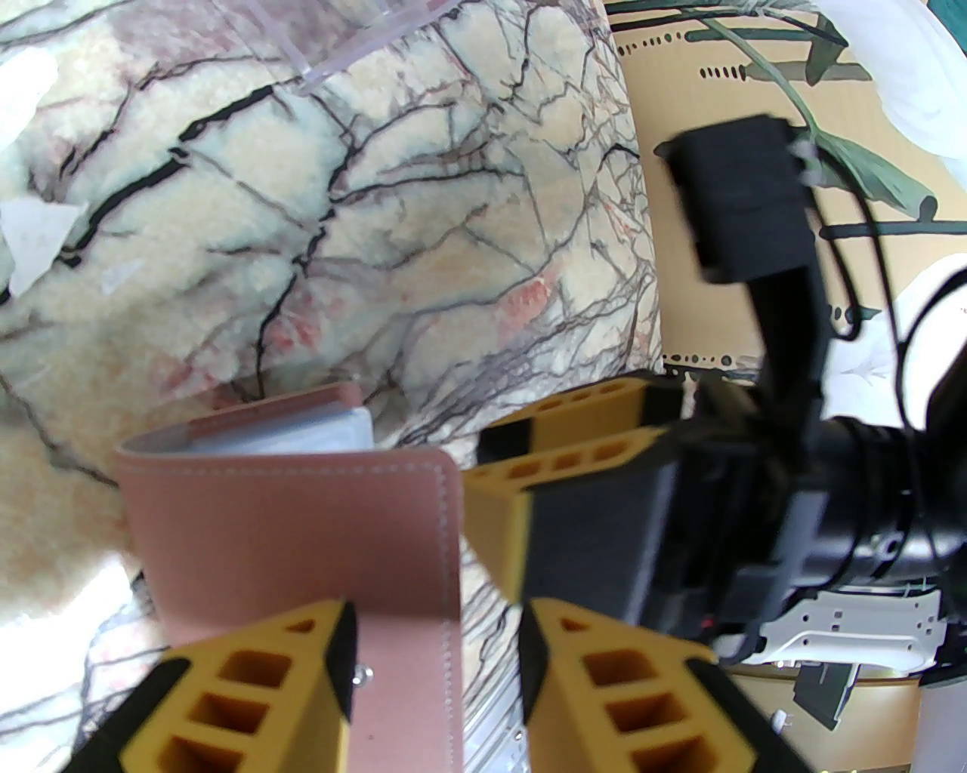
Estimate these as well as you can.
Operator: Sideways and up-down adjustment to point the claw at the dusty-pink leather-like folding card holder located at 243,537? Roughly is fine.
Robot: left by 3 centimetres and up by 1 centimetre
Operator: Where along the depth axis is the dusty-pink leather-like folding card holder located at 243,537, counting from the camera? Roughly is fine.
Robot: 9 centimetres
